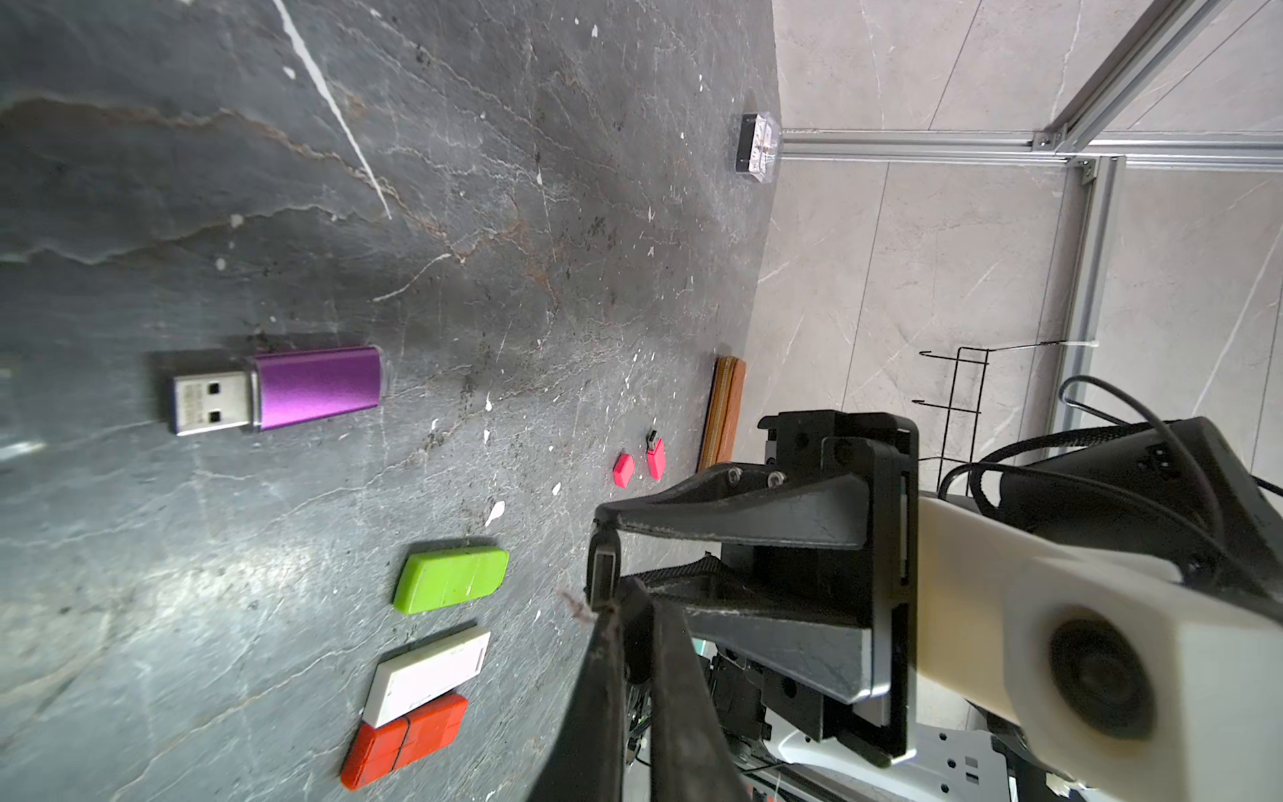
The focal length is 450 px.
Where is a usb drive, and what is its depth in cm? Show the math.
Location: (305, 385)
Edge pixels: (274, 353), (280, 426)
Apparent size = √((280 - 274)² + (426 - 353)²) = 73 px
Actual size ≈ 1.7 cm
Distance from the camera = focal length · actual size / apparent size = 450 · 1.7 / 73 = 10.5 cm
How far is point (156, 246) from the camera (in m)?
0.090
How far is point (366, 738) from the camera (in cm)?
15.5
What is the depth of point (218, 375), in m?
0.098
